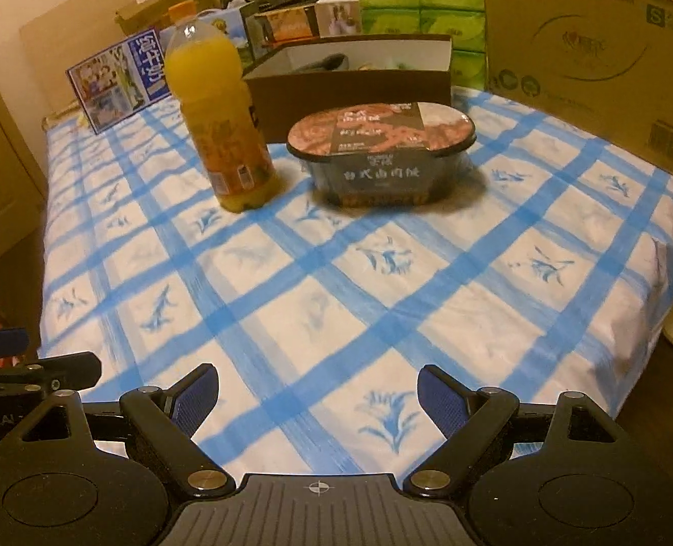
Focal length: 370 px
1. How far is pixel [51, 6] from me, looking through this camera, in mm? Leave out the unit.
1004
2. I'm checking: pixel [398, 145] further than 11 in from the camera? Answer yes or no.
yes
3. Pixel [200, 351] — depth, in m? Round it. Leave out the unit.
0.33
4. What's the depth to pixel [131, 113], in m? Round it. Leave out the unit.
0.91
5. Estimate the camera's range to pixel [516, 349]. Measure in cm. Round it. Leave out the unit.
28
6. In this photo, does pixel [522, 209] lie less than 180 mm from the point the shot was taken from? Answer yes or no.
no
